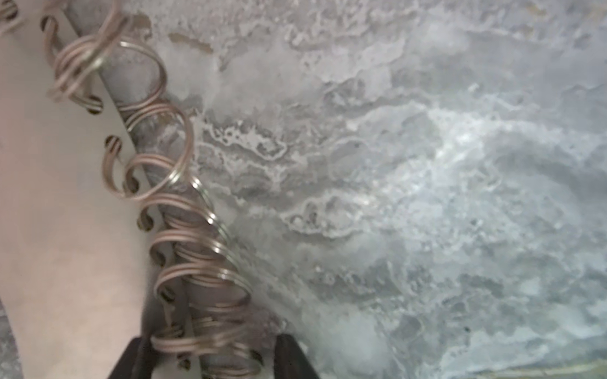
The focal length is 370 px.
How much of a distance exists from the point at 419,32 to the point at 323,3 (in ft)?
0.07

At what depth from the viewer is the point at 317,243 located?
3.83 inches

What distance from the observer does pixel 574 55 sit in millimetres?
91

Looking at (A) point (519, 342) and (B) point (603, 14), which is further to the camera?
(A) point (519, 342)

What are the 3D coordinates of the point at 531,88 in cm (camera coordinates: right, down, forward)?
(4.7, -2.1, 9.2)

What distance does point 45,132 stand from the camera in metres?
0.08

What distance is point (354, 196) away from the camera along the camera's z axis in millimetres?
95

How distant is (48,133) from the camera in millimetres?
77

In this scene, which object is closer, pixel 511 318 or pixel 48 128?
pixel 48 128

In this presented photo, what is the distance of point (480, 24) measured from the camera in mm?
86

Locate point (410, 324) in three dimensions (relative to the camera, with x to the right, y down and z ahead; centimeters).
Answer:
(2.5, 3.1, 10.8)

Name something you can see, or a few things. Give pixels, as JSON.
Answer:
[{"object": "keyring", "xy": [189, 146]}]

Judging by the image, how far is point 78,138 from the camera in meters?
0.08

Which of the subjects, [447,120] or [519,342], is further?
[519,342]

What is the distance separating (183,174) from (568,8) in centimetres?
8.8

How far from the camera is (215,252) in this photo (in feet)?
0.31

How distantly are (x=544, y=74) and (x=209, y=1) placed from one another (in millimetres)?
73

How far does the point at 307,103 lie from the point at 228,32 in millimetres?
23
